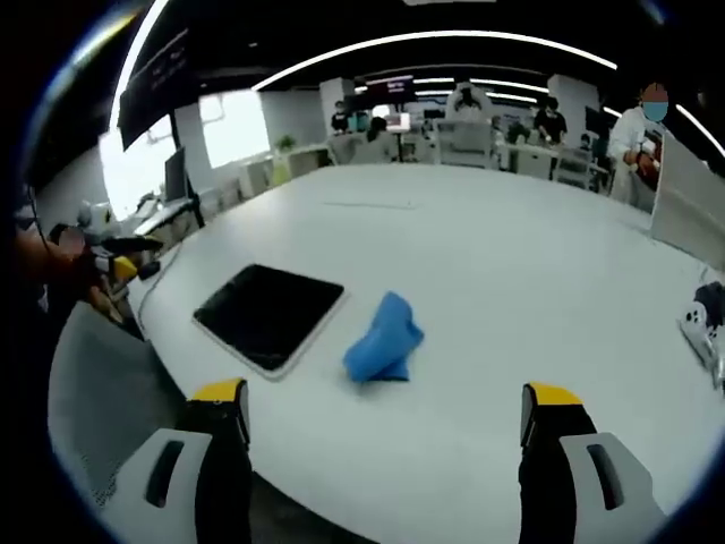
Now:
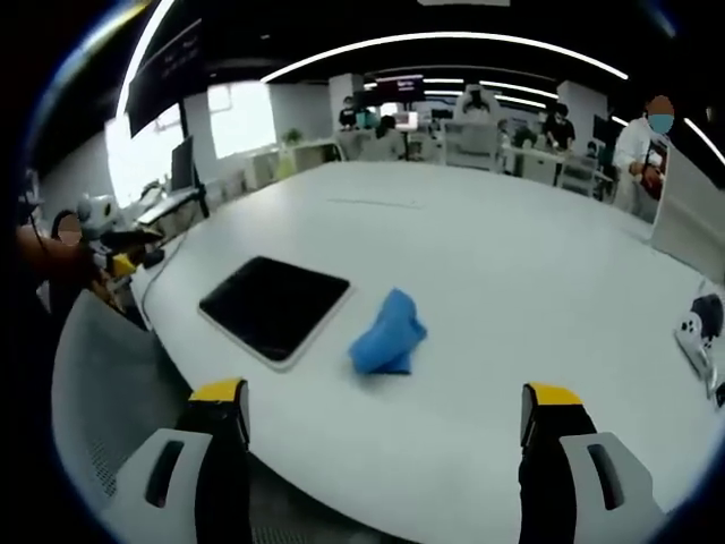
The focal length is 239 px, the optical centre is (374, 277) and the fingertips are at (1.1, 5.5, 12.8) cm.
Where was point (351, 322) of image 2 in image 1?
[346, 328]
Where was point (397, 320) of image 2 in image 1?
[393, 324]
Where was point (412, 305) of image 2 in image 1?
[409, 308]
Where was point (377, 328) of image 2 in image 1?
[373, 333]
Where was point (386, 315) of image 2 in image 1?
[382, 320]
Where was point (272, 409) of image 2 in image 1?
[267, 418]
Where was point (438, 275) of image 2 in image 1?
[435, 276]
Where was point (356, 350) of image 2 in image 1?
[351, 357]
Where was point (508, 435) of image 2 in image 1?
[508, 435]
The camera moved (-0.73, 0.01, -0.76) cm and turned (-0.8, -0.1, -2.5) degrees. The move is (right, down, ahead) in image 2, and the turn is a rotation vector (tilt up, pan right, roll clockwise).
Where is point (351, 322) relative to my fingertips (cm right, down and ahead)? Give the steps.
Match in image 1: (346, 328)
Lens distortion: small
Without the rotation = (346, 328) rotated by (0.8, 0.1, 2.5) degrees = (344, 323)
Disparity in x = 344 - 351 = -7 px, too small to triangulate
Estimated depth ~ 28.7 cm
Right of the camera = (x - centre x) * depth / focal length = (351 - 374) * 28.7 / 239 = -2.8 cm
Down from the camera = (y - centre y) * depth / focal length = (322 - 277) * 28.7 / 239 = 5.4 cm
From the fingertips = (right, down, depth) - fingertips = (-2.8, 5.4, 28.7) - (1.1, 5.5, 12.8) = (-3.9, -0.1, 15.9) cm
Between the fingers? no
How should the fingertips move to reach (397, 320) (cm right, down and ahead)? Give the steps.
Match in image 1: (393, 324)
Lens distortion: small
Without the rotation = (393, 324) rotated by (0.8, 0.1, 2.5) degrees = (391, 321)
Disparity in x = 391 - 397 = -6 px, too small to triangulate
Estimated depth ~ 24.3 cm
Right of the camera = (x - centre x) * depth / focal length = (397 - 374) * 24.3 / 239 = 2.3 cm
Down from the camera = (y - centre y) * depth / focal length = (320 - 277) * 24.3 / 239 = 4.4 cm
From the fingertips = (right, down, depth) - fingertips = (2.3, 4.4, 24.3) - (1.1, 5.5, 12.8) = (1.2, -1.1, 11.5) cm
Between the fingers? no
